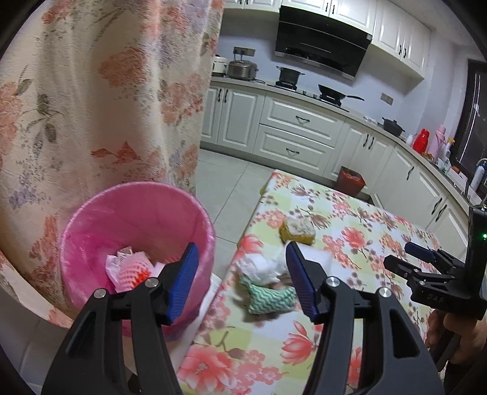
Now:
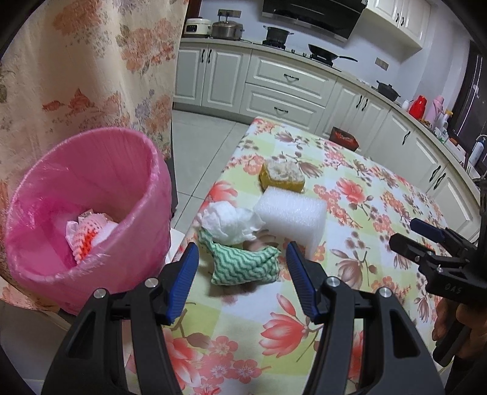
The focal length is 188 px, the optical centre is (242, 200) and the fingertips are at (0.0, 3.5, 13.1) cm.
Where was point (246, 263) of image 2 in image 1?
[274, 298]
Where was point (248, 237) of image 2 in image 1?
[273, 279]
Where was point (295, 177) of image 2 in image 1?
[308, 231]
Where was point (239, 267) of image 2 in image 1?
[270, 301]
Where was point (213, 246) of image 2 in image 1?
[251, 287]
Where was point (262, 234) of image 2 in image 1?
[283, 277]
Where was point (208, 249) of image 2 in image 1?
[248, 288]
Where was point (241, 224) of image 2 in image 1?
[270, 271]
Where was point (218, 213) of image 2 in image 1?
[254, 264]
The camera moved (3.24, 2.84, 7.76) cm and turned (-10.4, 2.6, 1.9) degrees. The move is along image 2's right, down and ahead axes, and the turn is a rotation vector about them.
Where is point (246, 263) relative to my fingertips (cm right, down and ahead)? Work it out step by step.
Match in image 1: (274, 298)
Lens distortion: too large to triangulate
Depth by eye ≈ 17.1 cm
Right of the camera ≈ 0.4 cm
Down from the camera ≈ 6.0 cm
From the fingertips = (right, down, depth) - fingertips = (0.4, 6.0, 17.1) - (0.0, 3.5, 13.1) = (0.4, 2.5, 4.0) cm
Between the fingers? no
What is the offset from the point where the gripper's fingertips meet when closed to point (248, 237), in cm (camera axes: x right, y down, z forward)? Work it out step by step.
Match in image 1: (273, 279)
Lens distortion: too large to triangulate
Depth by eye ≈ 20.7 cm
Right of the camera = (x - centre x) × depth / focal length = (248 - 242) × 20.7 / 188 = 0.7 cm
Down from the camera = (y - centre y) × depth / focal length = (237 - 200) × 20.7 / 188 = 4.1 cm
From the fingertips = (right, down, depth) - fingertips = (0.7, 4.1, 20.7) - (0.0, 3.5, 13.1) = (0.7, 0.6, 7.6) cm
Between the fingers? no
